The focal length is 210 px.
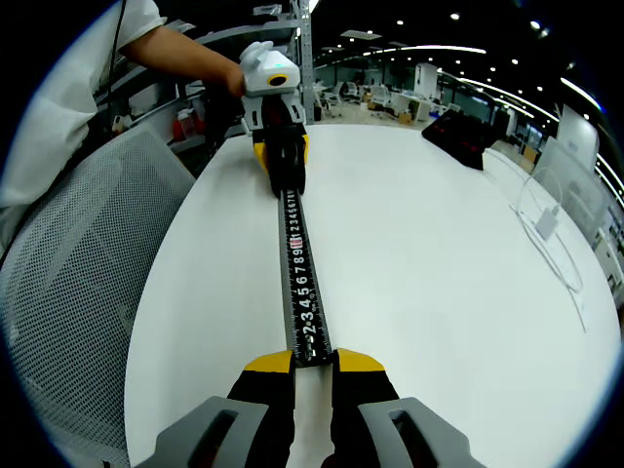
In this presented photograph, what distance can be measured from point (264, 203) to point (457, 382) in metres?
0.265

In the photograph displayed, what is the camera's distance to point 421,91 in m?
3.280

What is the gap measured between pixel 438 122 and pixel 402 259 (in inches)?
22.32

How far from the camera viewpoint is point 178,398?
0.094 meters

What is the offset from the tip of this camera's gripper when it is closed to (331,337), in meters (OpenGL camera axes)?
(0.007, -0.001, -0.008)

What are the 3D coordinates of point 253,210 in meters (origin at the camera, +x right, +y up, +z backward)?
(-0.072, 0.043, -0.230)

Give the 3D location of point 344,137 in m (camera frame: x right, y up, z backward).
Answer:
(0.065, 0.240, -0.405)

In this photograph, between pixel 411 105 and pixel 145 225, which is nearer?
pixel 145 225

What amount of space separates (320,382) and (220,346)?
75 millimetres

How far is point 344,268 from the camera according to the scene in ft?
0.571

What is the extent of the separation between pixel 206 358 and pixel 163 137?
1.300 metres

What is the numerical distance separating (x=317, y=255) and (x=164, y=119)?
51.21 inches

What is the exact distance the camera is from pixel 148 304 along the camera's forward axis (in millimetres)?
143

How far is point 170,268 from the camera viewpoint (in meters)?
0.173

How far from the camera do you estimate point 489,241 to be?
195 mm

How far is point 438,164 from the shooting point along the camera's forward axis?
13.28 inches

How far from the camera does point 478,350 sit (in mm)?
114

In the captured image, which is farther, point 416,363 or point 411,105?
point 411,105

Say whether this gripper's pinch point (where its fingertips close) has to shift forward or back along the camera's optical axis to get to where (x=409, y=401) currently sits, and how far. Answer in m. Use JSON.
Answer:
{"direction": "back", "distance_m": 0.075}

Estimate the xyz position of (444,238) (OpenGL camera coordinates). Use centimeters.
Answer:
(14.4, 1.0, -19.8)

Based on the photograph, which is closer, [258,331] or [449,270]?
[258,331]

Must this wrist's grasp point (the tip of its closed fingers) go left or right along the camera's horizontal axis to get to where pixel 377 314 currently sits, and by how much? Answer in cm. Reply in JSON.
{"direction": "right", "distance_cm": 4.3}

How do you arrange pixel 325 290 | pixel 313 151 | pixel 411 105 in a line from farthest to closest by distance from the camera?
pixel 411 105, pixel 313 151, pixel 325 290

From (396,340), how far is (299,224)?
0.132 meters

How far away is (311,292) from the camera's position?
143mm

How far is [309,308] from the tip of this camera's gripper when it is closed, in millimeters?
24

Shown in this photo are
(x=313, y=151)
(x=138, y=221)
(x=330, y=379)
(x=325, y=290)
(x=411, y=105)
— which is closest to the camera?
(x=330, y=379)
